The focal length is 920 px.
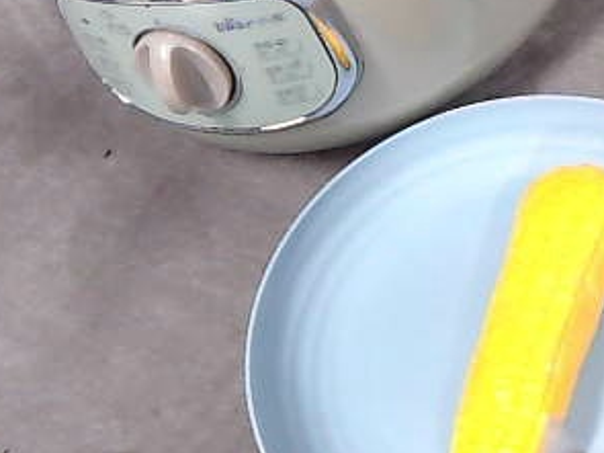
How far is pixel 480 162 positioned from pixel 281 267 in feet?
0.30

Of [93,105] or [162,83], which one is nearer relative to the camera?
[162,83]

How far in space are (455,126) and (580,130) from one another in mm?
50

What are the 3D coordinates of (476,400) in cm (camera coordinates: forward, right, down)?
(30.1, 5.8, 5.8)

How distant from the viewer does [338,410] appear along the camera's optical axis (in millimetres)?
348

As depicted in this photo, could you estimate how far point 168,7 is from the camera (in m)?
0.34

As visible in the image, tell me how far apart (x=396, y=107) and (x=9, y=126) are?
0.770 feet

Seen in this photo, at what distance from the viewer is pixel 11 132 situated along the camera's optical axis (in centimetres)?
50.6

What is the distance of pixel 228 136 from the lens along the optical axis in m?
0.40

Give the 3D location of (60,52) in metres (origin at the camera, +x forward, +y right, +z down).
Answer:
(0.529, -0.133, -0.096)

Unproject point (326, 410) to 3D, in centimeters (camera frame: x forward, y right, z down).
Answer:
(34.8, 0.9, 7.0)

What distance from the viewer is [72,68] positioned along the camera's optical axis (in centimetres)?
51.8

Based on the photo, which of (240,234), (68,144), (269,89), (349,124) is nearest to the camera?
(269,89)

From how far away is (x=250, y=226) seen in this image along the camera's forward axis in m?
0.42

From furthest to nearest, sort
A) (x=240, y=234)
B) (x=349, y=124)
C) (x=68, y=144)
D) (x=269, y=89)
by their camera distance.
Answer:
1. (x=68, y=144)
2. (x=240, y=234)
3. (x=349, y=124)
4. (x=269, y=89)

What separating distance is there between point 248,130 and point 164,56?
0.05m

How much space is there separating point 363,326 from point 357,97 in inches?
3.58

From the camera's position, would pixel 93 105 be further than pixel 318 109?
Yes

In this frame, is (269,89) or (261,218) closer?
(269,89)

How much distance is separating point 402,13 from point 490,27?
45 millimetres

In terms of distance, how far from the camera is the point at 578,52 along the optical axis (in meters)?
0.41

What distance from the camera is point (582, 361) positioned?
1.039 feet

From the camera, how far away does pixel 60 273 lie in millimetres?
442
